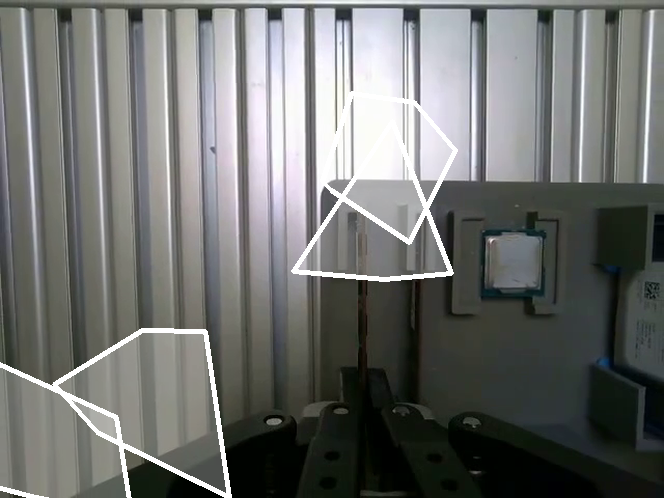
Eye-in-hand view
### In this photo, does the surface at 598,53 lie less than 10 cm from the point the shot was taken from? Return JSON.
{"answer": false}

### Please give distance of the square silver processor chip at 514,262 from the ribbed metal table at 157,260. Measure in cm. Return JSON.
{"answer_cm": 20}

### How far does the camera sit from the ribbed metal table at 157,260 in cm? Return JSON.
{"answer_cm": 24}

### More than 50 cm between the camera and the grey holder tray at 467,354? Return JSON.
{"answer": false}

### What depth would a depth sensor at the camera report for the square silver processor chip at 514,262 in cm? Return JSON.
{"answer_cm": 22}

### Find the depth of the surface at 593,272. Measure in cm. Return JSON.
{"answer_cm": 24}

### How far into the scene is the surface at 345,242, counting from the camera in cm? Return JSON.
{"answer_cm": 23}

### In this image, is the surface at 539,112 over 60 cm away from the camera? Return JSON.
{"answer": false}

